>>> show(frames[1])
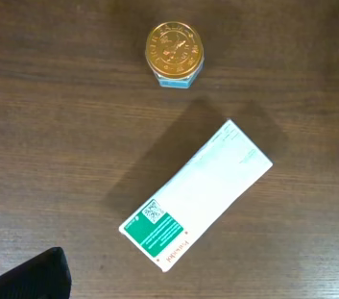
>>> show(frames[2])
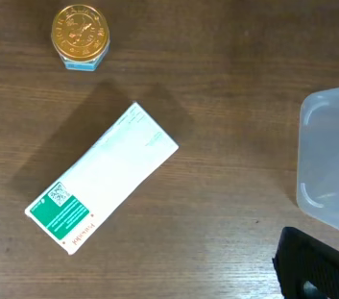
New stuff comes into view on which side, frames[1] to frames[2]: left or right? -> right
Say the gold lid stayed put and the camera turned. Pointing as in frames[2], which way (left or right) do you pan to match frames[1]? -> left
